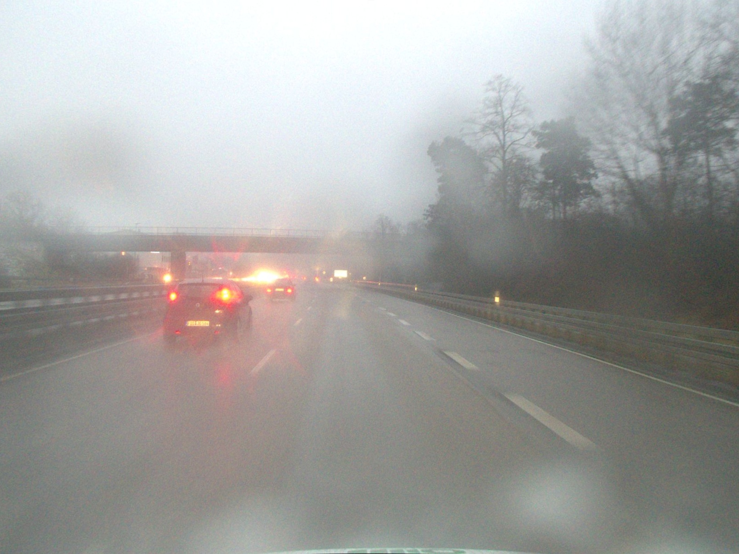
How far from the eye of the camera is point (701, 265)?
27.2m

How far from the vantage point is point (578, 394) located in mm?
10424

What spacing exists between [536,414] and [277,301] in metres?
35.7

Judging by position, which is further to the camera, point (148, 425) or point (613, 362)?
point (613, 362)

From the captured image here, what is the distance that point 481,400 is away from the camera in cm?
958

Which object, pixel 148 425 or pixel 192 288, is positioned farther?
pixel 192 288

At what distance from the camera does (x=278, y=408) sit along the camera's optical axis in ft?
29.5

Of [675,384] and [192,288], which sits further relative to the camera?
[192,288]

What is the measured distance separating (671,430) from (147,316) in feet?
33.8

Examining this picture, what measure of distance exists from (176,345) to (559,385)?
775cm

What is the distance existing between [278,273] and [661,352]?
2912 centimetres

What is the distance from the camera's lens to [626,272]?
3497 centimetres

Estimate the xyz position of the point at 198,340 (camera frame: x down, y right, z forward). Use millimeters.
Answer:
(1219, -3449, 15074)

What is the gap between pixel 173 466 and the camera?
20.0 feet

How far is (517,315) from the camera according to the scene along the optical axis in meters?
30.1

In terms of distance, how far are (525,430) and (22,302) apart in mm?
11342

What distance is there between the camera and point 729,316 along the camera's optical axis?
79.4 ft

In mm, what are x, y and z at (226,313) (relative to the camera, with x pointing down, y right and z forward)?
(714, -2908, 15157)

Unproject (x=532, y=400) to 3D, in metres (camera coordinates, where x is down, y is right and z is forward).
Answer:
(1.50, 2.09, 9.56)

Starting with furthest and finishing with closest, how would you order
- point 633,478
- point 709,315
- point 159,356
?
point 709,315 > point 159,356 > point 633,478

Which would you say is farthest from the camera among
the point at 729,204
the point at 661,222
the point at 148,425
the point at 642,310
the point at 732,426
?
the point at 729,204

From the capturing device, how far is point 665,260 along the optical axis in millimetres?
28565

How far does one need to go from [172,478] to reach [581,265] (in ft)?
120
